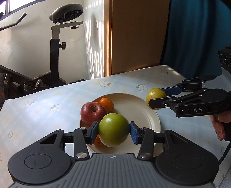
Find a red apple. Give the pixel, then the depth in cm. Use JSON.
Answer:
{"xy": [92, 113], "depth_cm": 22.3}

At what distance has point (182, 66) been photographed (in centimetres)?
51.9

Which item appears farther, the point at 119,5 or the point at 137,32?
the point at 137,32

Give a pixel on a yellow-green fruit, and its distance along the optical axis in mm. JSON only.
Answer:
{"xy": [155, 96], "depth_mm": 198}

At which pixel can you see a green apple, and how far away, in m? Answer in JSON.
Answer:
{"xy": [113, 130], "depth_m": 0.125}

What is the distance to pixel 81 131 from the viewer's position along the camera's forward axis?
3.81 inches

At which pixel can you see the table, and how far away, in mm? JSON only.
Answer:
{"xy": [43, 109], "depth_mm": 295}

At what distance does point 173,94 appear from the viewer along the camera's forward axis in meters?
0.21

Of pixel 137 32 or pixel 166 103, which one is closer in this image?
pixel 166 103

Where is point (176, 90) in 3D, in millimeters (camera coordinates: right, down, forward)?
(134, -16, 200)

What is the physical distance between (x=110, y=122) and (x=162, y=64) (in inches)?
23.50

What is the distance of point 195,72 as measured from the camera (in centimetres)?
45.1

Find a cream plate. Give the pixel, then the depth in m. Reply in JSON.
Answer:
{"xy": [138, 109], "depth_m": 0.297}

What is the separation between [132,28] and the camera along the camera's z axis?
0.37 m

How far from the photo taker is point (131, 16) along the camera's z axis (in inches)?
13.05

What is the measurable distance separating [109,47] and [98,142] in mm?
353

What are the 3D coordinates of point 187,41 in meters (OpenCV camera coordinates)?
(0.389, -0.295, 0.408)

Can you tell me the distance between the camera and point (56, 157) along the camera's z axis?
5.3 centimetres

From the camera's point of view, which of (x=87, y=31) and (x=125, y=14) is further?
(x=87, y=31)

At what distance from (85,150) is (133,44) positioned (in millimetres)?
460

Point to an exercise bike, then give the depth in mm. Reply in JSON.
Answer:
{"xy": [56, 58], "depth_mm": 598}

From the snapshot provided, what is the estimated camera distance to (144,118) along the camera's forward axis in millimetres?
277

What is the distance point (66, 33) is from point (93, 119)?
0.87 meters
